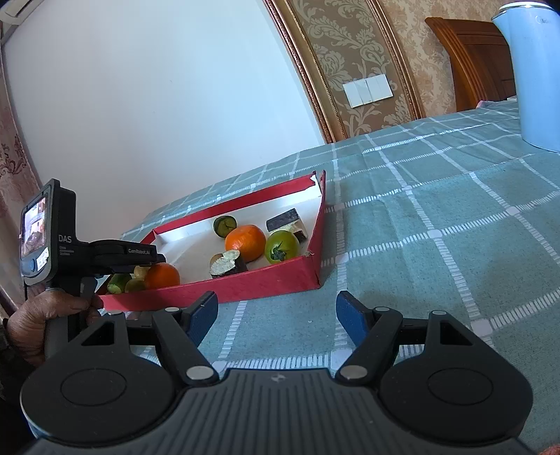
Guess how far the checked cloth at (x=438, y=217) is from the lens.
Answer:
Roughly 21.3 cm.
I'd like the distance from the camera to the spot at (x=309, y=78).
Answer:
Roughly 72.2 cm.
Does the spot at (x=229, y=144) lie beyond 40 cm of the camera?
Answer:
Yes.
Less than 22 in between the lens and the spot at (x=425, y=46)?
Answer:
No.
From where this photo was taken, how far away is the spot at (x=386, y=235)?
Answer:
Roughly 22.5 cm.
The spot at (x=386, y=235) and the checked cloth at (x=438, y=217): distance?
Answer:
Roughly 5.6 cm.
